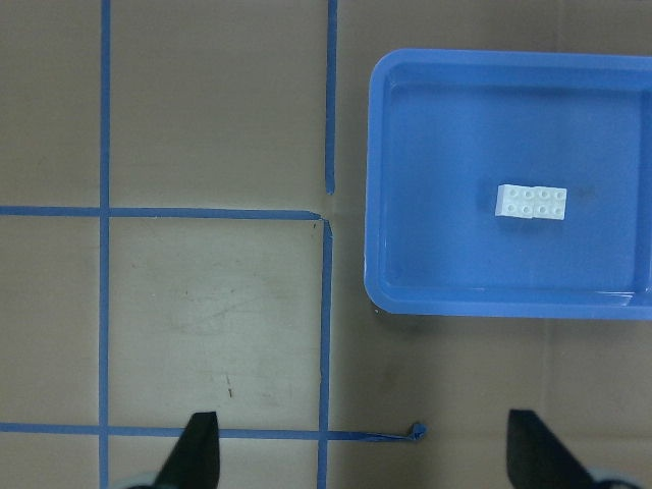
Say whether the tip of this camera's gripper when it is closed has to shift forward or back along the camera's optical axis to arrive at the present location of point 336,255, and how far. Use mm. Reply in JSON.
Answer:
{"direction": "forward", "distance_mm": 350}

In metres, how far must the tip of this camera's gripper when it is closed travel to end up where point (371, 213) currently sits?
0.331

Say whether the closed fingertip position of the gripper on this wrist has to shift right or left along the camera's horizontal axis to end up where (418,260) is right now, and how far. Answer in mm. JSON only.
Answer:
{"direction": "right", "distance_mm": 84}

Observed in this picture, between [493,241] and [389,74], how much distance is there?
0.679 feet

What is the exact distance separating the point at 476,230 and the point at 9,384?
1.762 feet

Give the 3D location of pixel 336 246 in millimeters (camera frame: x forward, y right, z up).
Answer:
(510, 9, 0)

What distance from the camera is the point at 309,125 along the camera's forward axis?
1.657ft

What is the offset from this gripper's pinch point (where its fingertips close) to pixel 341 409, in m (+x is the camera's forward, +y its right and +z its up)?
(0.357, 0.002, -0.121)

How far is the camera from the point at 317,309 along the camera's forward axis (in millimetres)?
513

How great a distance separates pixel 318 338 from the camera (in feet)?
1.688

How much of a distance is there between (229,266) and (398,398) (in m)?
0.234

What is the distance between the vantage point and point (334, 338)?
1.687 ft

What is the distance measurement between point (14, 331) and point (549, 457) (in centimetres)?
56.5

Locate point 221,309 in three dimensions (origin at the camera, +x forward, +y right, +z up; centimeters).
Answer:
(51.4, -11.6, -6.8)

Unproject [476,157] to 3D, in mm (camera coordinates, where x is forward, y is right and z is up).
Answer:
(505, 158, 95)

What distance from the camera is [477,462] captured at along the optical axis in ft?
1.701

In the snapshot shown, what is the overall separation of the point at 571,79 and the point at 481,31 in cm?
10.7

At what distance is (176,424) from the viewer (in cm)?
51.9

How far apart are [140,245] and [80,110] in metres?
0.157

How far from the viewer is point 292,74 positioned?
1.650 feet

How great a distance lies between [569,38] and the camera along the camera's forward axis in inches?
19.68

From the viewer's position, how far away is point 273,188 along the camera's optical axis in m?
0.508
